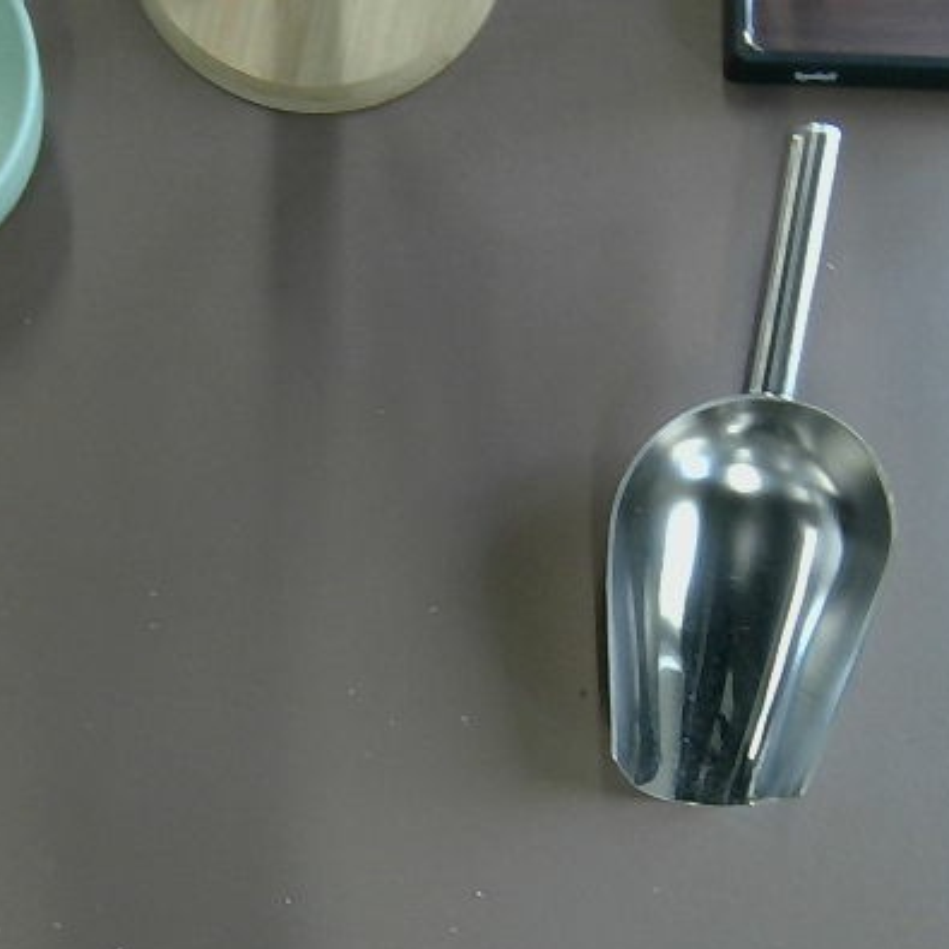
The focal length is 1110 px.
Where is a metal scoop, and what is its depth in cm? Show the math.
Location: (753, 515)
Endpoints: (657, 434), (892, 506)
Apparent span = sqrt((892 - 657)**2 + (506 - 434)**2) = 246 px
Physical span ~ 8.3 cm
Depth = focal length * physical span / apparent span = 1110 * 8.3 / 246 = 37.5 cm
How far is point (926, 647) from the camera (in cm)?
41.6
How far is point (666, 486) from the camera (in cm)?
38.7
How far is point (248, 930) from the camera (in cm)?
40.8
